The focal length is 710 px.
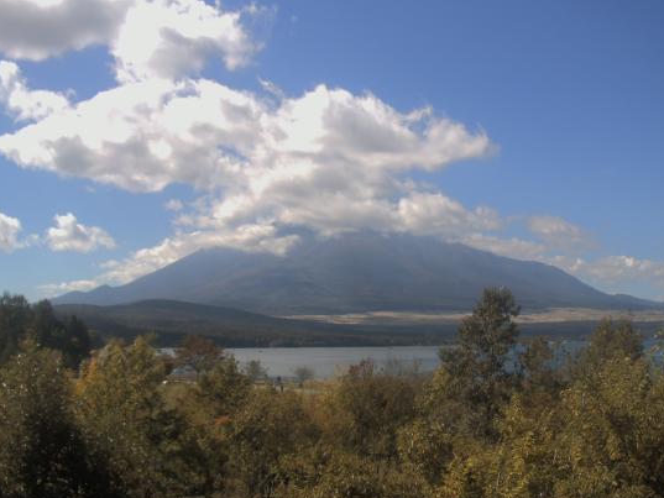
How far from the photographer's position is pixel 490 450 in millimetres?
15787

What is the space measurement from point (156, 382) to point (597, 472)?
23176 millimetres

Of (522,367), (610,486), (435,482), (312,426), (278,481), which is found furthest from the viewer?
(522,367)

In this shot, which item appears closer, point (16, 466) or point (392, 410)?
point (16, 466)

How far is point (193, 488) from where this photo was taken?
2081 cm

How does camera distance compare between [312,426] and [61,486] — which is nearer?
[61,486]

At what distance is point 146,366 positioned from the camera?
35.3m

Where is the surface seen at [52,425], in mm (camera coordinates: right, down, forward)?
(-6051, 3835, 15586)

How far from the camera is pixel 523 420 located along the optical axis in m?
14.4

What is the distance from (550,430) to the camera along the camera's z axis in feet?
51.6

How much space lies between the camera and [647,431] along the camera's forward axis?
12596 millimetres

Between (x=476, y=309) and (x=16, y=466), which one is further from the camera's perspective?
(x=476, y=309)

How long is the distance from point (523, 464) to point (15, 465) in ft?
33.7

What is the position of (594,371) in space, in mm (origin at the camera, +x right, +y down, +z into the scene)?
(5650, 2642, 15110)

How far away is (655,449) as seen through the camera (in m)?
12.7

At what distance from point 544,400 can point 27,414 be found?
26.8 metres

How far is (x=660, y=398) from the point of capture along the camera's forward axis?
1317 cm

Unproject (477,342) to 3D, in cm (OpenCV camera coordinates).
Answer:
(878, 566, 4233)

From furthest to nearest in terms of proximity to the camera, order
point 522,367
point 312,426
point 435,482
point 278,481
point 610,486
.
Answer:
point 522,367 > point 312,426 > point 278,481 > point 435,482 > point 610,486

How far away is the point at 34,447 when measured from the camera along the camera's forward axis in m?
15.1

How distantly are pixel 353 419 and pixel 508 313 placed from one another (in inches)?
511

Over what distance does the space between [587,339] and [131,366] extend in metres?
36.2

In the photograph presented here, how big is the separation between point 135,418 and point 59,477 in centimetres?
887
